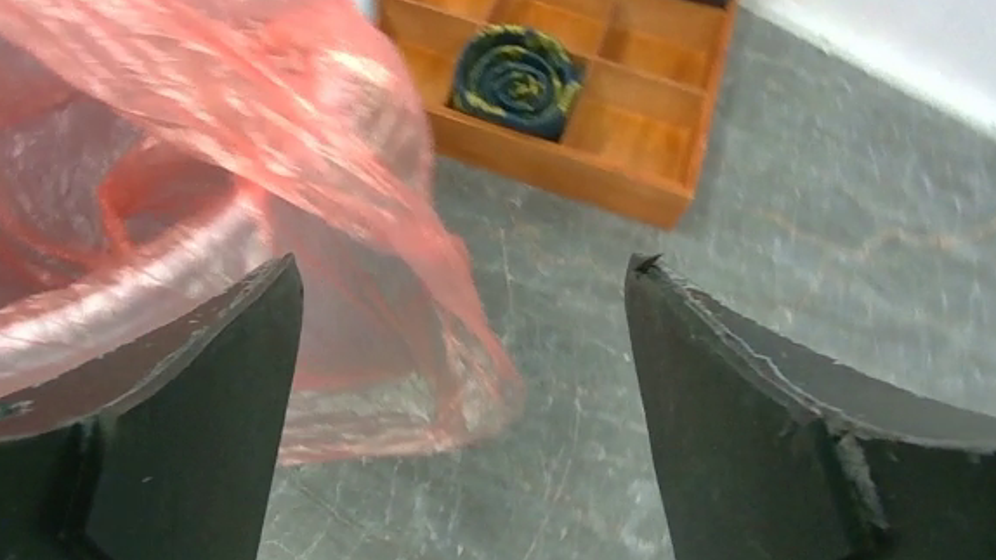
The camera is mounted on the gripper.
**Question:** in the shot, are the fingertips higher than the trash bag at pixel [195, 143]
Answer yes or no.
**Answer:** No.

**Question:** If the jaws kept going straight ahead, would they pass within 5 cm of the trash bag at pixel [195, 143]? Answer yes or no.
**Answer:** No.

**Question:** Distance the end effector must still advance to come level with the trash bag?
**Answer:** 5.5 cm.

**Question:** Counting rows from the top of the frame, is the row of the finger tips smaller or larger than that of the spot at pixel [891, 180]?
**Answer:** Larger.

